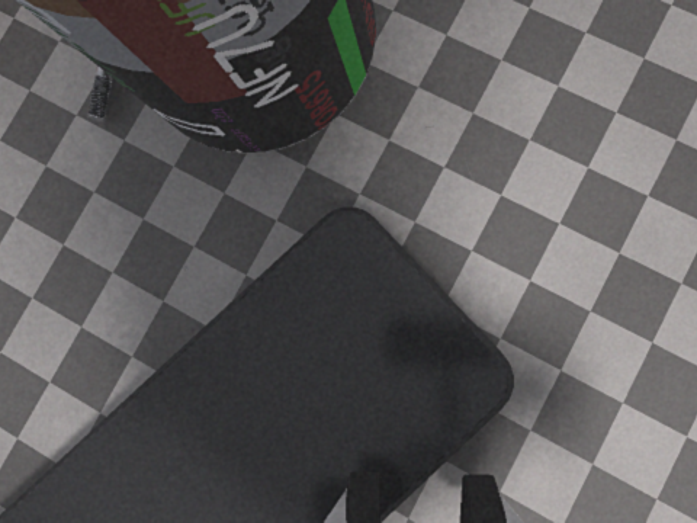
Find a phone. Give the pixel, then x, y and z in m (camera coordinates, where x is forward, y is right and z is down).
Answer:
(291, 397), at (0.161, -0.015, 0.037)

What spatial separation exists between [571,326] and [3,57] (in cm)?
19.6

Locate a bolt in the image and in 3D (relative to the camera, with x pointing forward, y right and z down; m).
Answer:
[99, 95], at (0.185, -0.075, -0.050)

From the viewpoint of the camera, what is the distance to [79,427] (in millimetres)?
178

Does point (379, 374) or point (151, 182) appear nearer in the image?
point (379, 374)

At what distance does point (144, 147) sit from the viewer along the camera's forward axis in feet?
0.613

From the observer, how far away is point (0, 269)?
7.42 inches

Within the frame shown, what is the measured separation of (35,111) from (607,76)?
0.177 metres

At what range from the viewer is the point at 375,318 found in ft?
0.527

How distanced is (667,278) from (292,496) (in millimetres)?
118

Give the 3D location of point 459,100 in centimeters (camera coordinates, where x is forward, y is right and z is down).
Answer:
(17.3, 3.3, -4.8)

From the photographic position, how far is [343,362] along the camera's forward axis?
160mm

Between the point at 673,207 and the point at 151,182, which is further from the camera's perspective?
the point at 151,182

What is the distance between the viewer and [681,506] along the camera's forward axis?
0.150 metres

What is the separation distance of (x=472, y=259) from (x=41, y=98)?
145 millimetres

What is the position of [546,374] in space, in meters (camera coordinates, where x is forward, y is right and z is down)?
(0.159, 0.055, 0.031)

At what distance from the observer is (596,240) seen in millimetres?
162

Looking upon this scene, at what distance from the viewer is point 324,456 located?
0.518ft
